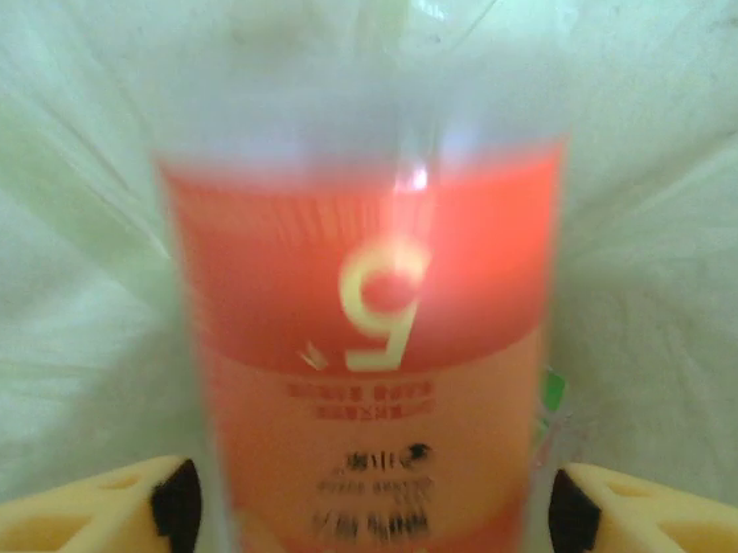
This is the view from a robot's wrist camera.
In this picture, how far from the camera is the orange-labelled bottle near x=368, y=372? Tell me briefly.

6.9 centimeters from the camera.

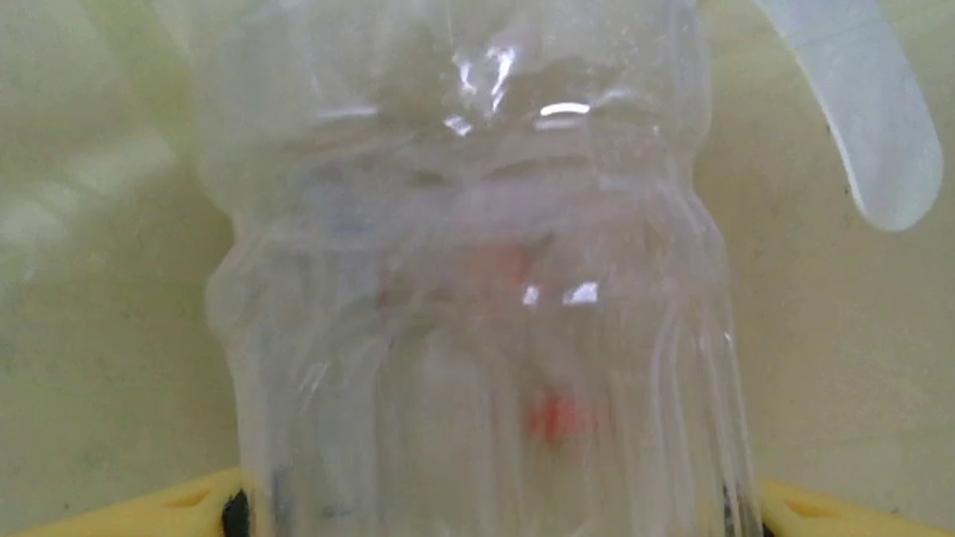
In this picture, how far from the camera is the pale yellow-green bag near x=90, y=204? Tell me briefly.

21.2 centimeters from the camera.

